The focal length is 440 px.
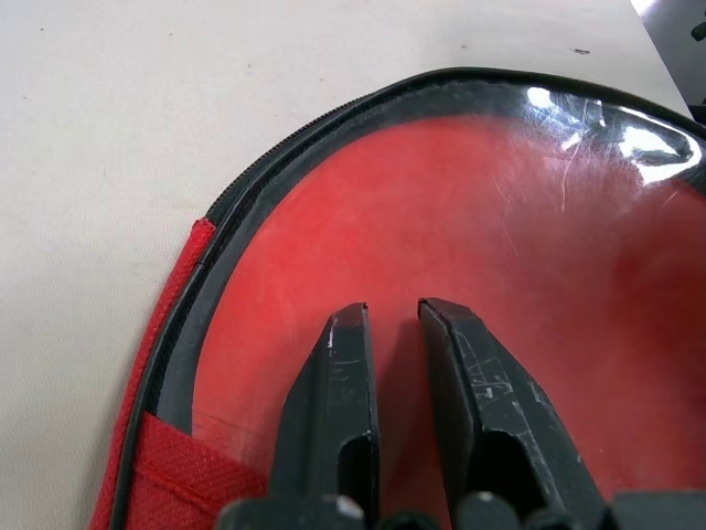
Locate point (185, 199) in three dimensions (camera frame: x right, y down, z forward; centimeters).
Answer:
(-5.4, -2.2, 14.1)

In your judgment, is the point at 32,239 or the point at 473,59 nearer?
the point at 32,239

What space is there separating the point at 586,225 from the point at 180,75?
164mm

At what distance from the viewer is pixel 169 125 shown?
0.16m

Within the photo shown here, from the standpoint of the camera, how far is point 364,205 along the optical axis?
0.12 m

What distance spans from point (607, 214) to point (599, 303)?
31mm

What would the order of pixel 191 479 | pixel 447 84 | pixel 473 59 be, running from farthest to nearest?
pixel 473 59
pixel 447 84
pixel 191 479

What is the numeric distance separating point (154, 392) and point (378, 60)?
16.6 cm

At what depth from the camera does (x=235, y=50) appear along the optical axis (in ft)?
0.63

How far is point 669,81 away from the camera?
190 mm

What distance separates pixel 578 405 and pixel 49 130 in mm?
192

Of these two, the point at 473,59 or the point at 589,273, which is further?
the point at 473,59

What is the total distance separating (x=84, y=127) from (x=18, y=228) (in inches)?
1.90

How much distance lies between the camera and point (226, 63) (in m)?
0.18

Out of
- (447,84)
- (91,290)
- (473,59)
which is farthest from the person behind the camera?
(473,59)

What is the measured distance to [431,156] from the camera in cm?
13.6

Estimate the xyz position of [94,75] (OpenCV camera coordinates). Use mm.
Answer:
(-106, -79, 176)

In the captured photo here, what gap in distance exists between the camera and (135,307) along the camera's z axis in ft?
0.38

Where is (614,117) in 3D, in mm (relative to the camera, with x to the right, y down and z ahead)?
(92, -52, 150)

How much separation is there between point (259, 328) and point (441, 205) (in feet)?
0.21

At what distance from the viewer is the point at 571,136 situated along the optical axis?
0.15m

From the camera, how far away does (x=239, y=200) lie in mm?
111

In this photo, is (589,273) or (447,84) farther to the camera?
(447,84)
